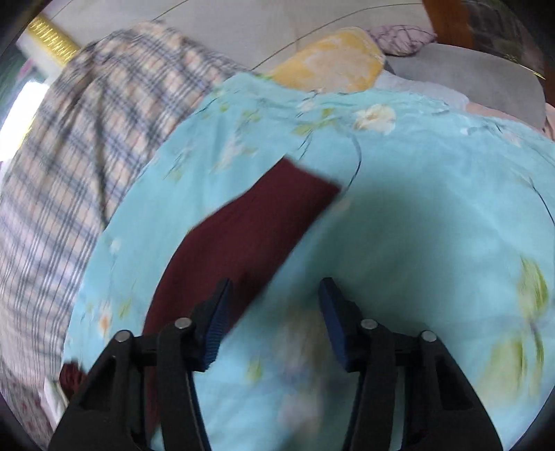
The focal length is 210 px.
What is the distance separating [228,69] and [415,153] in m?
0.455

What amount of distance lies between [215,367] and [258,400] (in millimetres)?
43

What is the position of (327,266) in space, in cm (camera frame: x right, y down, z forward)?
(3.3, 2.4, 12.8)

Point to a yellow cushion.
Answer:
(330, 62)

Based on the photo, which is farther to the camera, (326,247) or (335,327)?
(326,247)

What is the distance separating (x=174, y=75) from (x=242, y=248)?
1.448ft

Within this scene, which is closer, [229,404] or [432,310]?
[432,310]

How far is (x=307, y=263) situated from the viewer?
136 millimetres

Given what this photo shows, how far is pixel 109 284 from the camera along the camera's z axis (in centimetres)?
29.7

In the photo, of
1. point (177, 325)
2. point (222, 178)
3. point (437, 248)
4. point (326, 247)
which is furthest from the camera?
point (222, 178)

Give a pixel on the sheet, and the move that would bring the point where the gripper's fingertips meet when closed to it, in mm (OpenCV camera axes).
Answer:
[433, 226], offset (93, -38, -27)

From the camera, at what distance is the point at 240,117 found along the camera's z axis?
1.004 feet

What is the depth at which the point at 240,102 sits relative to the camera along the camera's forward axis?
330mm

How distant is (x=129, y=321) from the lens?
224mm

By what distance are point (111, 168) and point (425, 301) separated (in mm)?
518

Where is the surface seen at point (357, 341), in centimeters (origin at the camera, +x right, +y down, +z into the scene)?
(3.2, 4.4, 7.1)

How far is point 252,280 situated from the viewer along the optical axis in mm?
146

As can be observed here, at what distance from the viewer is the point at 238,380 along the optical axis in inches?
4.52

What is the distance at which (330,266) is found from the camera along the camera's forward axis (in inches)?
5.01
